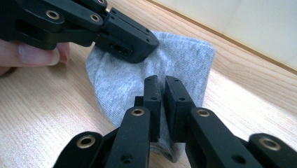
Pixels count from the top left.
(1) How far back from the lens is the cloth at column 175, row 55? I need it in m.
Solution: 0.09
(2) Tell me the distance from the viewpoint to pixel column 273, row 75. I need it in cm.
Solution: 13
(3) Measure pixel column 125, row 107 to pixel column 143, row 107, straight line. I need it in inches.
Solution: 1
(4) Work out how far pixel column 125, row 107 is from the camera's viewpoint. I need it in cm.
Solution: 9
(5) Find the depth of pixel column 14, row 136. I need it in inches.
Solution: 4
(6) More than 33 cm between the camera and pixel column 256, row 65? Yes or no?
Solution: No.
